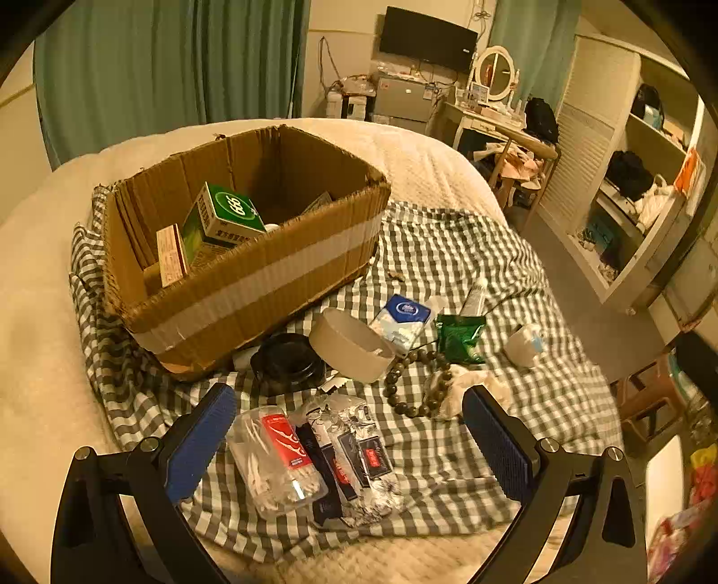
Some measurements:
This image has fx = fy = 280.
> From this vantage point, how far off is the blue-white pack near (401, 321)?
Approximately 30.8 centimetres.
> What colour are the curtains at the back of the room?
Green
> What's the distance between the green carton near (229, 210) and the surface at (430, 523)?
Approximately 37.7 centimetres.
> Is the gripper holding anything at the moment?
No, it looks empty
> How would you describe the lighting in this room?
Warm, dim indoor light
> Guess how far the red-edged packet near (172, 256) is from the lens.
Approximately 25.7 centimetres.
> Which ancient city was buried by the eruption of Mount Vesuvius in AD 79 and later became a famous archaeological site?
Pompeii was buried by the eruption of Mount Vesuvius in AD 79.
